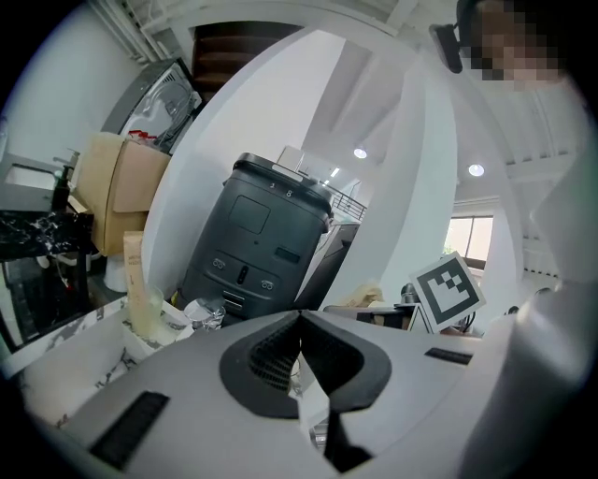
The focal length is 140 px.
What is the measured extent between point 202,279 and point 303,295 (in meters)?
0.694

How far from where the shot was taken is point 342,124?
3862mm

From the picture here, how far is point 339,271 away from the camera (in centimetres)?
54.8

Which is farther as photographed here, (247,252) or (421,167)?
(247,252)

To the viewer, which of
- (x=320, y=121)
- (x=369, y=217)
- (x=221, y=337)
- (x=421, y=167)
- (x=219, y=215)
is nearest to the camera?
(x=221, y=337)

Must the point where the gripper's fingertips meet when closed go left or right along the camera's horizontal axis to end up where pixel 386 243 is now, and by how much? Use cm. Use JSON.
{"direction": "right", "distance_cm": 23.4}

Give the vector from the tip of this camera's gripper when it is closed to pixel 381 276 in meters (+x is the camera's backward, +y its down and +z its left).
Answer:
(-0.205, 0.035, -0.201)

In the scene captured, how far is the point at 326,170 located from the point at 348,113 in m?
2.347

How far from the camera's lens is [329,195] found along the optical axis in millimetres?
573

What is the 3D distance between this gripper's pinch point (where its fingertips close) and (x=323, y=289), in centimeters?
77.5

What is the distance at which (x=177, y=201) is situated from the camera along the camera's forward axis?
0.503m

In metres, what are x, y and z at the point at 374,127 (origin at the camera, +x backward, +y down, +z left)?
(-3.602, -3.780, -2.549)

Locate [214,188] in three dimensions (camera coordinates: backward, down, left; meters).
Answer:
(-0.743, -0.314, 0.497)

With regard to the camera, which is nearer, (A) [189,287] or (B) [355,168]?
(A) [189,287]

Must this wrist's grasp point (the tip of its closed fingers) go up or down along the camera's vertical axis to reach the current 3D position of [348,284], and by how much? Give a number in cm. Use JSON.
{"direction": "down", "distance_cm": 9.6}

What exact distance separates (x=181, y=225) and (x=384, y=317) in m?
0.847

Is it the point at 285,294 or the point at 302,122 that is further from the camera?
the point at 302,122

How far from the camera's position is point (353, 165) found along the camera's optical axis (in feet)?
16.526

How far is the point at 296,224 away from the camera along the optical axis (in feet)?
1.990

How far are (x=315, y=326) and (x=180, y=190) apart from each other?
28.52 inches

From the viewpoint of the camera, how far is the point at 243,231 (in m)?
0.567

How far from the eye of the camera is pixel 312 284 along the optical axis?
3.188 ft

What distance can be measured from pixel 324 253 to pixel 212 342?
3.319 feet

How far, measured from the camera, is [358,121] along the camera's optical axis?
11.716 ft

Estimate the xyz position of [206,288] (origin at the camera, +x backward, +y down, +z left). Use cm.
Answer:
(-55.8, 21.7, 41.2)

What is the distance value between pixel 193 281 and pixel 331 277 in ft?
2.426

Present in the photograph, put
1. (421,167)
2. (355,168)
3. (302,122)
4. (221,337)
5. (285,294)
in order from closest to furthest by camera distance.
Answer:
(221,337), (421,167), (285,294), (302,122), (355,168)
